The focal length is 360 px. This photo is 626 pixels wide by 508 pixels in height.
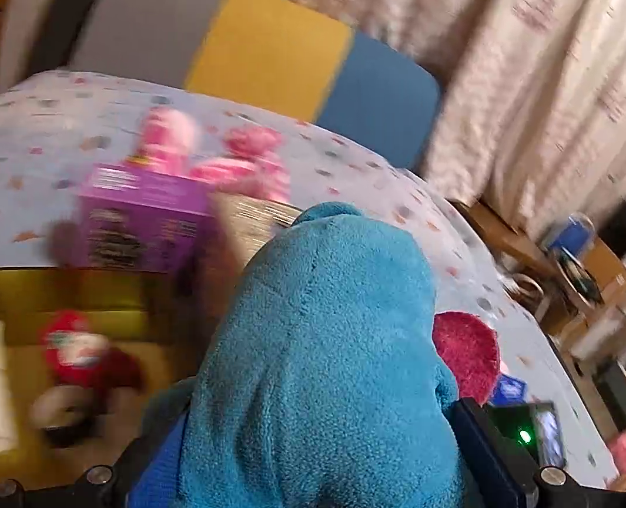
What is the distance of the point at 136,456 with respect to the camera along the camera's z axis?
6.9 cm

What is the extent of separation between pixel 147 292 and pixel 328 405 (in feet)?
0.86

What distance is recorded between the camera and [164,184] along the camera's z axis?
30.3 centimetres

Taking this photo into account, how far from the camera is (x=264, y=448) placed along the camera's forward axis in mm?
73

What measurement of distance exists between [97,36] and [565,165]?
1781 mm

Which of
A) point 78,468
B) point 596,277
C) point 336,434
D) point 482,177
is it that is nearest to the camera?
point 336,434

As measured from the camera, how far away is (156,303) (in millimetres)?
302

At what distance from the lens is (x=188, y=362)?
0.29 meters

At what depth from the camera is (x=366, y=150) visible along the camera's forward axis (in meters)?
0.91

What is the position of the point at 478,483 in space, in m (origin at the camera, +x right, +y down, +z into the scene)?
(0.040, 0.053, 0.066)

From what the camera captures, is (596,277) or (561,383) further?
(596,277)

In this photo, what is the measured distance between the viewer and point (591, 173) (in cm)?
155.6

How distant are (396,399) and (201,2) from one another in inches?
42.03

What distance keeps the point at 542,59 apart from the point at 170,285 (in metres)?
1.43

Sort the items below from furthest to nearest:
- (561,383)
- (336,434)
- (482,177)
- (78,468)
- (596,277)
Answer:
(596,277)
(482,177)
(561,383)
(78,468)
(336,434)

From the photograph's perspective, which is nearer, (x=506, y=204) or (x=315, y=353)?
(x=315, y=353)

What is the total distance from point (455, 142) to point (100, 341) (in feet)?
3.89

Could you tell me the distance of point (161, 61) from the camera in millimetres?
818

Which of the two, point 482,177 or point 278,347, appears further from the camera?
point 482,177

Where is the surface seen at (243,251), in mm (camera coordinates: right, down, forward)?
(-54, -3, 278)

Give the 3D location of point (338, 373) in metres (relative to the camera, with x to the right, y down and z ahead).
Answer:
(0.006, 0.028, 0.083)

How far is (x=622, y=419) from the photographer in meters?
1.58

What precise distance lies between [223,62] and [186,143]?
0.63m
